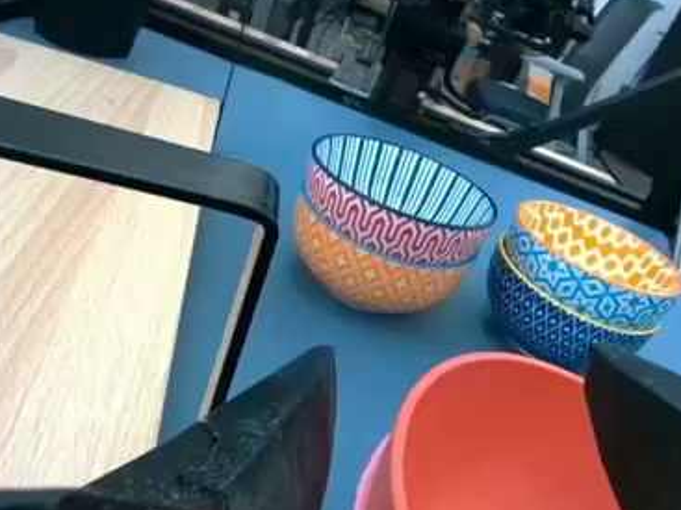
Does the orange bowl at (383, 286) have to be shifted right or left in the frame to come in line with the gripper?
Right
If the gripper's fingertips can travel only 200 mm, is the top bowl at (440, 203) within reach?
No
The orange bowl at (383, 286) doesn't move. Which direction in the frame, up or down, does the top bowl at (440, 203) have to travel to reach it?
Down
